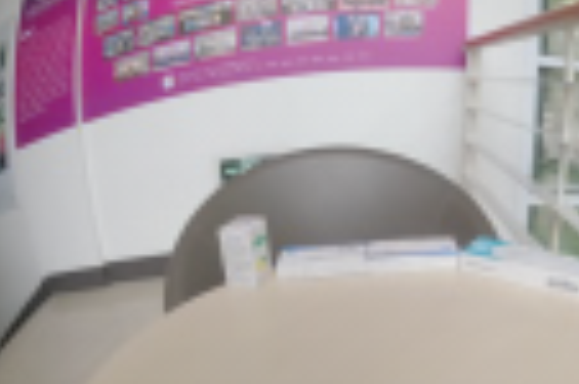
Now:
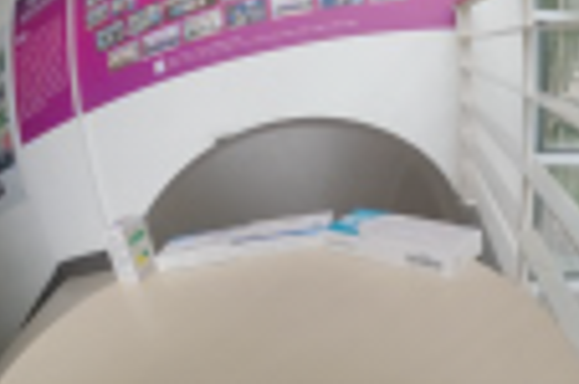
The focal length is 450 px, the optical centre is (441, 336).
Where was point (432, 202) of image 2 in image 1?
[474, 232]
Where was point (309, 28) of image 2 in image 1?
[323, 57]
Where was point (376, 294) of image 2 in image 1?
[534, 310]
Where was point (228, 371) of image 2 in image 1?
[439, 369]
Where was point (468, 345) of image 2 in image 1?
out of view
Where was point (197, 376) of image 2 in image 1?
[407, 374]
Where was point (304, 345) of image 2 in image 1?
[500, 348]
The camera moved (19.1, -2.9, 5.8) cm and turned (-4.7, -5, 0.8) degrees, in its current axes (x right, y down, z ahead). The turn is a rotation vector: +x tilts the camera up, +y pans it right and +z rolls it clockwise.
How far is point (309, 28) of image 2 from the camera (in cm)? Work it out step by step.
Same point in image 1: (323, 57)
Lens distortion: too large to triangulate
Estimated depth ≈ 172.5 cm
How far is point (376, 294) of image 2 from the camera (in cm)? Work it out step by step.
Same point in image 1: (534, 310)
Lens distortion: small
With the camera's turn undone = (534, 310) rotated by (4.7, 5, -0.8) degrees = (576, 270)
Parallax in x = 576 − 376 = 200 px
Pixels from centre = 576 − 441 = 135 px
Depth = (focal length × move right − pixels from centre × move ahead) / parallax = (450 × 19.1 − 135 × 5.8) / 200 = (8595 − 783) / 200 = 7812 / 200 = 39.1 cm
